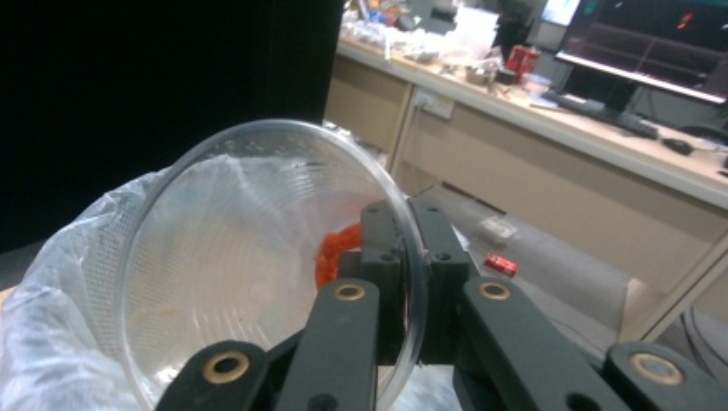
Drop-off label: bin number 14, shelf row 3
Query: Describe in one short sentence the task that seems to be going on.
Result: A gripper seems to be dropping a clear plastic cup into a lined trash bin.
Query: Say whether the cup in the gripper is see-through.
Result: Yes, it is see-through.
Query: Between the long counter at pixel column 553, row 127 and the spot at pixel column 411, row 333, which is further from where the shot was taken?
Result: The more distant is the long counter at pixel column 553, row 127.
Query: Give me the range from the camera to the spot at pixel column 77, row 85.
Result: Estimated at 29.9 inches.
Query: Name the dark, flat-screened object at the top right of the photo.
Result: A computer monitor
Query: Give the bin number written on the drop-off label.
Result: Bin number 14
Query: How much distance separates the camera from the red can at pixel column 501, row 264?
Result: Close to 67.9 inches.
